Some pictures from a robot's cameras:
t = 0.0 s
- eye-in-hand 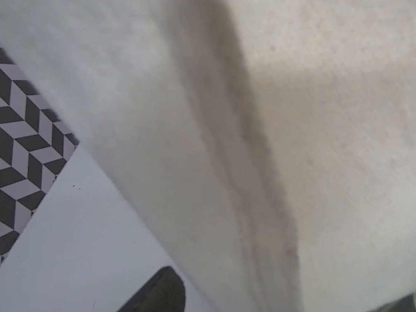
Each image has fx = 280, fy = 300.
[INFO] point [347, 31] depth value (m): 0.044
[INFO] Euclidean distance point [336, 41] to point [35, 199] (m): 0.414
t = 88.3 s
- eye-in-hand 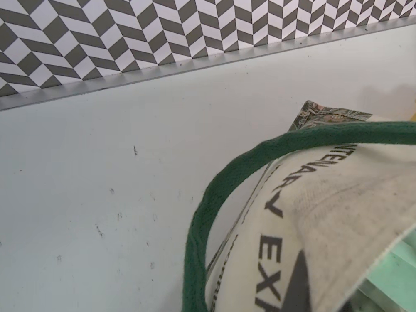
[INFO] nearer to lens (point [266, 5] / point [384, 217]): point [384, 217]
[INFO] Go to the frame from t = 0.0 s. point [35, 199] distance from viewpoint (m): 0.396
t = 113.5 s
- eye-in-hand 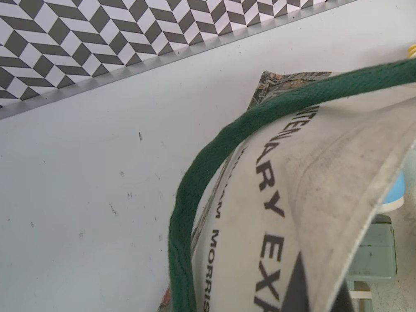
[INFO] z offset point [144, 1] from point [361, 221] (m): 0.364
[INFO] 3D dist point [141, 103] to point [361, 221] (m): 0.456
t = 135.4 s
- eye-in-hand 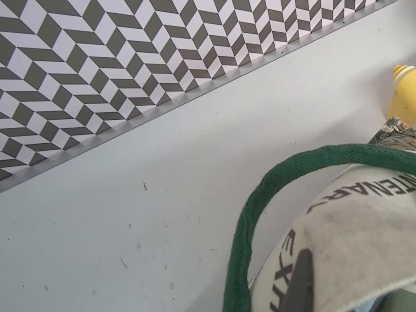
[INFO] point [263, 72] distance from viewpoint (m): 0.513
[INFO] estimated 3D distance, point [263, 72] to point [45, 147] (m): 0.371
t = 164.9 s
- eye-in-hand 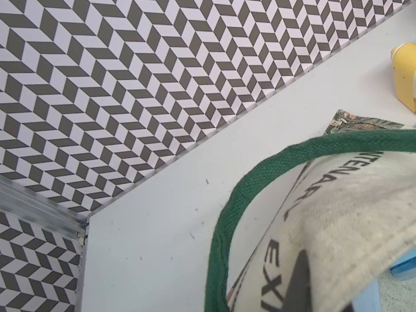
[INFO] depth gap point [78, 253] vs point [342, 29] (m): 0.133
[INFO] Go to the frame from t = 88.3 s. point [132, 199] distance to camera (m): 0.413
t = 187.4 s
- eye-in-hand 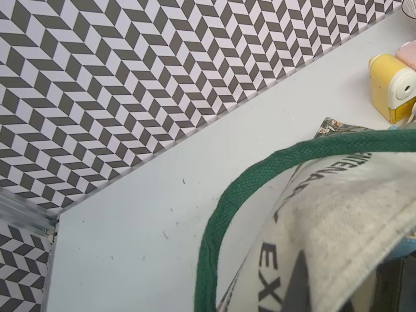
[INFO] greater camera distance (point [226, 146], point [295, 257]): point [226, 146]
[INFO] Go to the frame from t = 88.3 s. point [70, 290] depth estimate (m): 0.376
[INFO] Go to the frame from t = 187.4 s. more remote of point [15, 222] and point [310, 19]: point [15, 222]
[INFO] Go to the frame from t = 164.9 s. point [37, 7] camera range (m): 0.464
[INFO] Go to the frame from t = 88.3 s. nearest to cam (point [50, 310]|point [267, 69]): point [50, 310]
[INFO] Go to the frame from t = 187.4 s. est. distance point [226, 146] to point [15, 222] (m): 0.414
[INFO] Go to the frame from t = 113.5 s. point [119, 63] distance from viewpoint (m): 0.513
